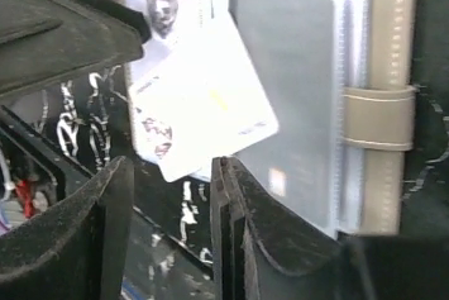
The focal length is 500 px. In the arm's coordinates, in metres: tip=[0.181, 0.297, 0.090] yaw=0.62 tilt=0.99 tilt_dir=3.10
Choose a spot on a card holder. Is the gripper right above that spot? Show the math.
Card holder: at (378, 110)
Going straight down, the gripper lands at: (293, 122)
Error right in the image ≈ 0.030 m
Error up in the image ≈ 0.013 m
Image right, in the arm's axes = (cos(yaw), sin(yaw)) = (cos(0.62), sin(0.62)) = (0.814, 0.581)
Image up, in the arm's axes = (-sin(yaw), cos(yaw)) = (-0.581, 0.814)
Move = error right × image right + error up × image up = 0.030 × (0.814, 0.581) + 0.013 × (-0.581, 0.814) = (0.017, 0.028) m
Goal = tip + move = (0.181, 0.297) + (0.017, 0.028) = (0.198, 0.325) m
Distance to move = √(0.017² + 0.028²) = 0.033 m
Lined up (within 0.02 m)? 0.033 ≥ 0.02, so no
